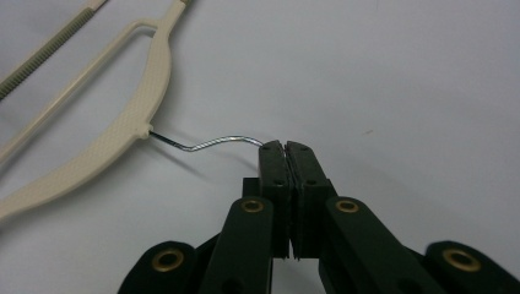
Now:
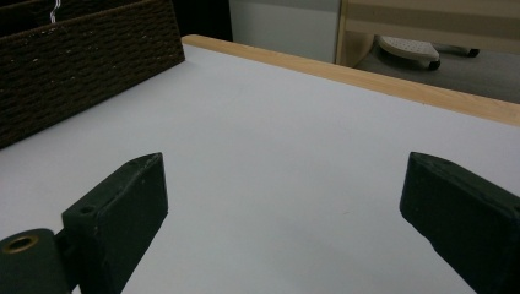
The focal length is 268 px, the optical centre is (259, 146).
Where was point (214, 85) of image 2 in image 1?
out of view
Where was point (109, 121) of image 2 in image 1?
out of view
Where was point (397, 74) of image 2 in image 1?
out of view
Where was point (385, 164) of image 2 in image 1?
[439, 44]
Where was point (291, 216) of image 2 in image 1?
[279, 139]
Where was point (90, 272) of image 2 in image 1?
on the gripper
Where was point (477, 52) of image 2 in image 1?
out of view
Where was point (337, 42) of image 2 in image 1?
out of view
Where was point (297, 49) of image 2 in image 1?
out of view
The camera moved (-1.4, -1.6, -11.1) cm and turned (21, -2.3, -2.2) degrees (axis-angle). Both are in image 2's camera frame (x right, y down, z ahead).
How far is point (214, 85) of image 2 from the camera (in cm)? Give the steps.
Same point in image 1: out of view, so can't triangulate
Depth ≈ 44.8 cm
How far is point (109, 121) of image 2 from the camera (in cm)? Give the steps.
Same point in image 1: out of view, so can't triangulate
Depth ≈ 38.8 cm
